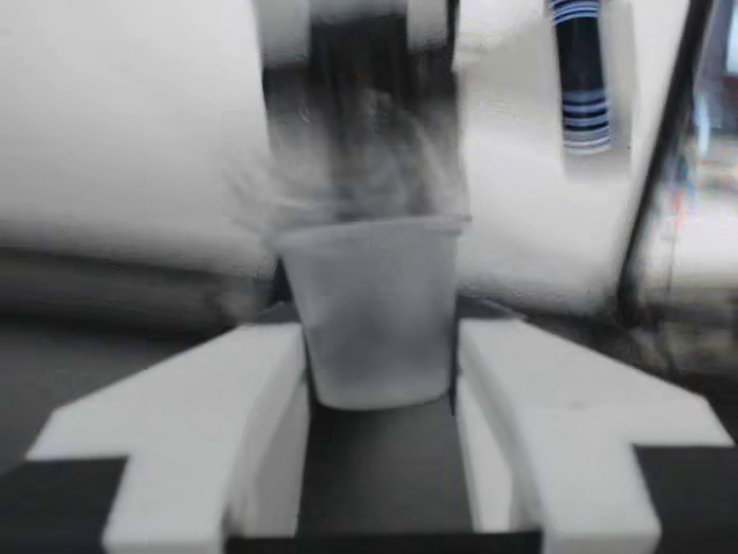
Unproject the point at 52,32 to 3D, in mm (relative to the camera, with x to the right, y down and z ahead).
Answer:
(-355, -252, 768)

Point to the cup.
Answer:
[375, 301]

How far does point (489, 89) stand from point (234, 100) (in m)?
0.282

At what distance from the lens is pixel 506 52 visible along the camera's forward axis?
773 millimetres

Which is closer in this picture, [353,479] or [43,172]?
[353,479]

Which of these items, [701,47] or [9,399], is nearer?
[9,399]

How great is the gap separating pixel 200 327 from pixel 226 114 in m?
0.323

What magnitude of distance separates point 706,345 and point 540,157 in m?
0.265

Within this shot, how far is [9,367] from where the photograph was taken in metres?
0.516

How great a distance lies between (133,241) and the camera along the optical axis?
82.7 cm

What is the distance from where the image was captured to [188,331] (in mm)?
591

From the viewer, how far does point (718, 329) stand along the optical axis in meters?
0.790

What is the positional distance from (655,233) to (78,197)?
0.635 m

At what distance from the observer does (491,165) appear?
0.813 metres

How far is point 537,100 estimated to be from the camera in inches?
31.09

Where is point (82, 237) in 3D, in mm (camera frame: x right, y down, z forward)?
(-332, -39, 789)

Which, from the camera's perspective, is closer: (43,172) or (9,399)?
(9,399)

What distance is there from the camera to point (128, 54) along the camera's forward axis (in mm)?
786
